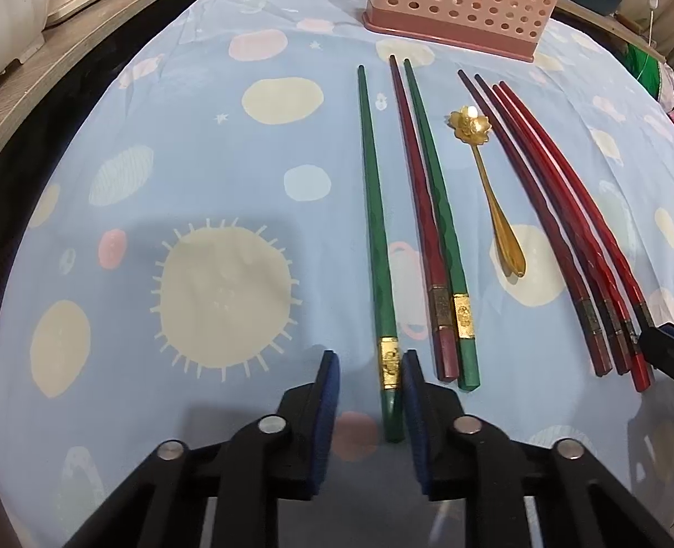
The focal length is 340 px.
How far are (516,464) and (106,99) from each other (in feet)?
1.106

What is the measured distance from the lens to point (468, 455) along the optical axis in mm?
67

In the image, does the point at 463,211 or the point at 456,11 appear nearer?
the point at 463,211

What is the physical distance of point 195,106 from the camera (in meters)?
0.194

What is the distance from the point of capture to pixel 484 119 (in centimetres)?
18.5

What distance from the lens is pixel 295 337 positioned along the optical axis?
0.427 ft

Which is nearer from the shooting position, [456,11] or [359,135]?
[359,135]

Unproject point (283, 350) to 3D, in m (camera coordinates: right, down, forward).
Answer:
(-0.021, 0.029, 0.128)

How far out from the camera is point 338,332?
132 millimetres

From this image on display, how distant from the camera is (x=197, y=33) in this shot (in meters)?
0.250

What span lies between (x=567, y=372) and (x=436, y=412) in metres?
0.086

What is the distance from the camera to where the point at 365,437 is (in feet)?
0.374

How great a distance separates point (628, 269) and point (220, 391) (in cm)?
22.2

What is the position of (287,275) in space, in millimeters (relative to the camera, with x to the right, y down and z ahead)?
(-21, 1, 142)

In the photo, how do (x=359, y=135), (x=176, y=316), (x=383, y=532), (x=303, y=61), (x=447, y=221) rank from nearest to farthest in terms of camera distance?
(x=383, y=532) < (x=176, y=316) < (x=447, y=221) < (x=359, y=135) < (x=303, y=61)

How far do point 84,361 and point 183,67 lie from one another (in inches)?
8.94

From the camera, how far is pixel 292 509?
0.330 feet

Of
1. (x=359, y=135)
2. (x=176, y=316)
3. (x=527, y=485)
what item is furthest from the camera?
(x=359, y=135)

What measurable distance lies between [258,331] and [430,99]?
7.25 inches

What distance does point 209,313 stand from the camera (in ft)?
0.436

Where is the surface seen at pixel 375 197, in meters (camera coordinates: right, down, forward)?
(0.018, -0.037, 0.161)

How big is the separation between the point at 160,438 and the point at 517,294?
0.542 feet

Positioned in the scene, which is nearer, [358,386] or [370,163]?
[358,386]
